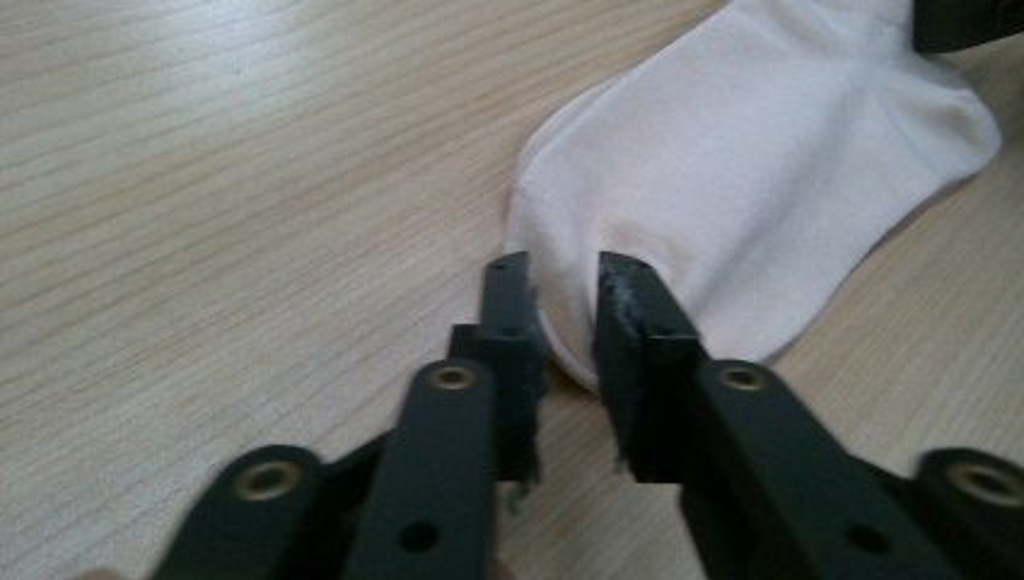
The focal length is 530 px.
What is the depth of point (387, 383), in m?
0.107
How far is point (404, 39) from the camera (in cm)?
15.2
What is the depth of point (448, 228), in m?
0.126
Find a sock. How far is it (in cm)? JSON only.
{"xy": [735, 165], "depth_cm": 13.2}
